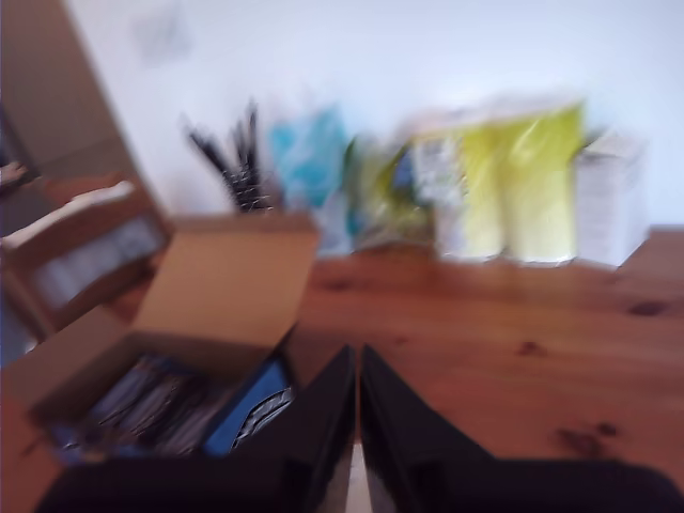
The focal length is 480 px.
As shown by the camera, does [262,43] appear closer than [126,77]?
Yes

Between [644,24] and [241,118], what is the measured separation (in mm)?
668

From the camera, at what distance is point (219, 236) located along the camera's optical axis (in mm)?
606

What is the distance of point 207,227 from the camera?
0.617 metres

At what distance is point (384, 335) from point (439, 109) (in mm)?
372

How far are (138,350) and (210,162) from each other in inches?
17.89

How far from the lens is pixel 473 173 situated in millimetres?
656

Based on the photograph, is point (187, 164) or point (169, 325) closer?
point (169, 325)

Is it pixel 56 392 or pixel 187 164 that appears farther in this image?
pixel 187 164

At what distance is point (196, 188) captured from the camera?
43.29 inches

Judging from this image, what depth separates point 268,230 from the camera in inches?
22.26

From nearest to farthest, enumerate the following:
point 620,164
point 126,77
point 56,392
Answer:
1. point 56,392
2. point 620,164
3. point 126,77

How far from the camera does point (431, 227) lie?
76.7 centimetres

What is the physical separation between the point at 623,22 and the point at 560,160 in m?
0.183

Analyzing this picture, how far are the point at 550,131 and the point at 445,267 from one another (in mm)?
242

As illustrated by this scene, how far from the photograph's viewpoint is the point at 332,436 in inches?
3.42

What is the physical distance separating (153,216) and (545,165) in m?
0.845

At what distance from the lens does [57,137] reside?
4.984 feet

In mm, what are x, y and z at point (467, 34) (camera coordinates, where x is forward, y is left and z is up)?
(684, -167, 316)

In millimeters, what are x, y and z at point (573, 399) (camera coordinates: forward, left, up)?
(451, -208, -130)

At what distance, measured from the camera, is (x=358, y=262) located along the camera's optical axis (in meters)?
0.825

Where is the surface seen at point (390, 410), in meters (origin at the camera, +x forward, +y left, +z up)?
(0.093, -0.008, -0.029)

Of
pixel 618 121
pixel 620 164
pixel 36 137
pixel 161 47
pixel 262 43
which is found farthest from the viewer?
pixel 36 137
